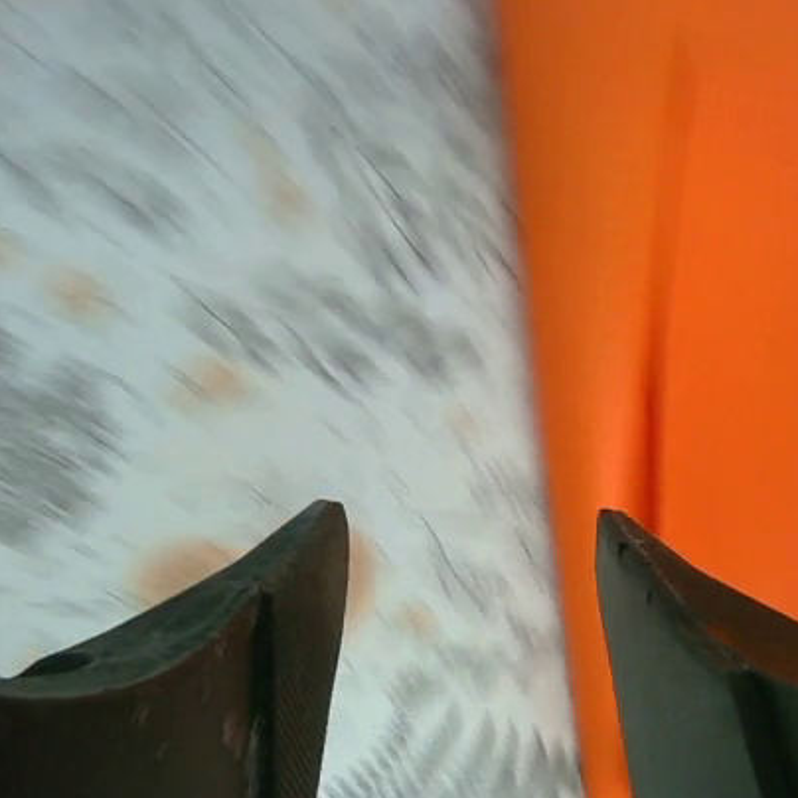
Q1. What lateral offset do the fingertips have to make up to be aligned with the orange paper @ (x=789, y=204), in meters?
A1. It's 0.118 m to the right.

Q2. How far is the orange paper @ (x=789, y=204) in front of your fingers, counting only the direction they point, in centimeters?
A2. Roughly 16.6 cm ahead of the tips.

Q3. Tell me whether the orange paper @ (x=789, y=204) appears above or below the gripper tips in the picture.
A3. The orange paper @ (x=789, y=204) appears above the gripper tips in the picture.

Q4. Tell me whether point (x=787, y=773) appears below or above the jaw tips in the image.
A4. Point (x=787, y=773) appears below the jaw tips in the image.

